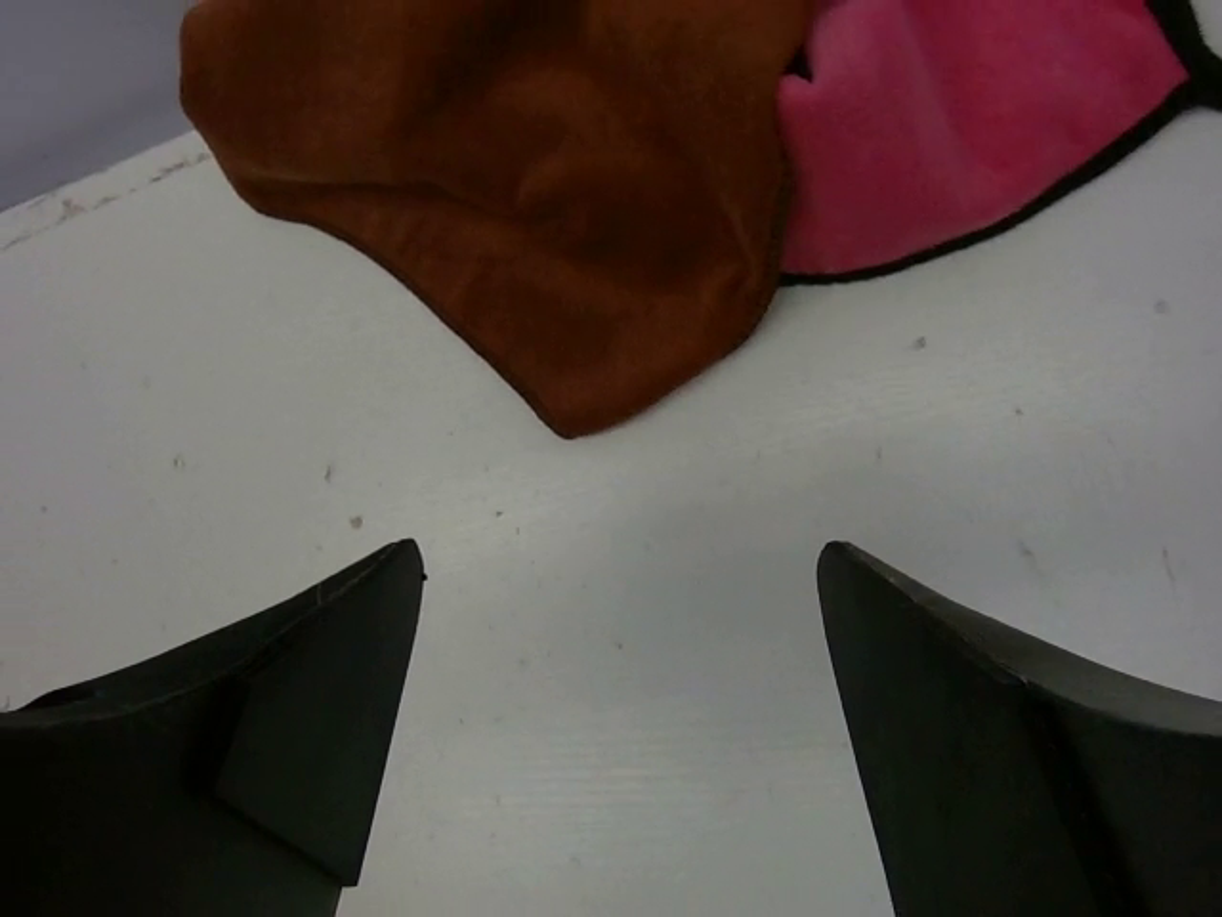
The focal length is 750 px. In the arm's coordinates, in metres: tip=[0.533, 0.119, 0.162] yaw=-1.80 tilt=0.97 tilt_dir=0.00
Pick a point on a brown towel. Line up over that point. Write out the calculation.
Brown towel: at (562, 167)
Where the gripper would land: (742, 538)
Offset right in the image ≈ -0.058 m
Offset up in the image ≈ 0.135 m
Image right, in the arm's axes = (cos(yaw), sin(yaw)) = (cos(-1.80), sin(-1.80)) = (-0.227, -0.974)
Image up, in the arm's axes = (-sin(yaw), cos(yaw)) = (0.974, -0.227)
Move = offset right × image right + offset up × image up = -0.058 × (-0.227, -0.974) + 0.135 × (0.974, -0.227) = (0.145, 0.026) m
New position = tip + move = (0.533, 0.119) + (0.145, 0.026) = (0.678, 0.145) m
Distance to move = √(0.145² + 0.026²) = 0.147 m
Lined up already (within 0.02 m)? 0.147 ≥ 0.02, so no
